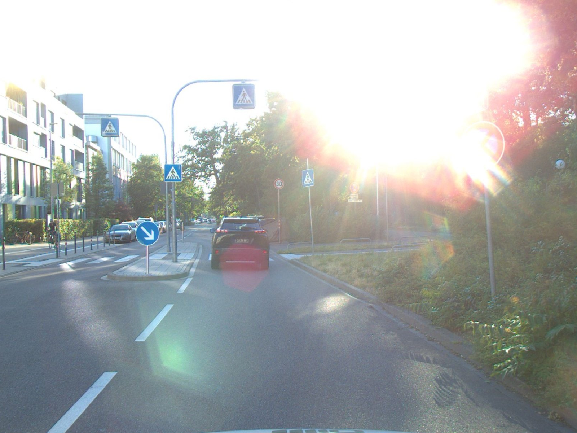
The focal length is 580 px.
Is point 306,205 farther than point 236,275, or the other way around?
point 306,205

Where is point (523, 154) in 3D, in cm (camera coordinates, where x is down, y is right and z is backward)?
(-406, 1623, -4028)

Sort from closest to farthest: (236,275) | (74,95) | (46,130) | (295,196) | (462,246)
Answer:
(462,246) < (236,275) < (295,196) < (46,130) < (74,95)

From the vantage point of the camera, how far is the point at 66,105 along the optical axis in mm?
75180

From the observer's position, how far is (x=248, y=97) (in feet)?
67.5

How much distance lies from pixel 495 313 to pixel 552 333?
6.78 ft

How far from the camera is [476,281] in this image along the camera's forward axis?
882 centimetres

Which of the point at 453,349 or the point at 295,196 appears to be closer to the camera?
the point at 453,349

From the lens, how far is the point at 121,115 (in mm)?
26935

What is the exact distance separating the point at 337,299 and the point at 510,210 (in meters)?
4.71

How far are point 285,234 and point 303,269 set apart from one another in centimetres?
1766

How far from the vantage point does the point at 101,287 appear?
12.4 metres

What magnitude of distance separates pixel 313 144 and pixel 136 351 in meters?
29.1

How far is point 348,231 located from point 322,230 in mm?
1601

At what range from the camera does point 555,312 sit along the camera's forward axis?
4.69 metres

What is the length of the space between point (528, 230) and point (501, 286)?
14.1 ft

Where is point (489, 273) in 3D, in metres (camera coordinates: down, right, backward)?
(0.86, 3.19, -9.27)

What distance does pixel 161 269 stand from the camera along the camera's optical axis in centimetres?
1664

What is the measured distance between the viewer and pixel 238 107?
20.5 metres

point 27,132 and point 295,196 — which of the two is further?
point 27,132

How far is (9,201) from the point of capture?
47.9m

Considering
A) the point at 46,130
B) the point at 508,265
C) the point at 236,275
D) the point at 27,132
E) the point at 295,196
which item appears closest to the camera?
the point at 508,265

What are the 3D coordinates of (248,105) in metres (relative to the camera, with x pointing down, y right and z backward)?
(-3.73, -1.41, -20.61)
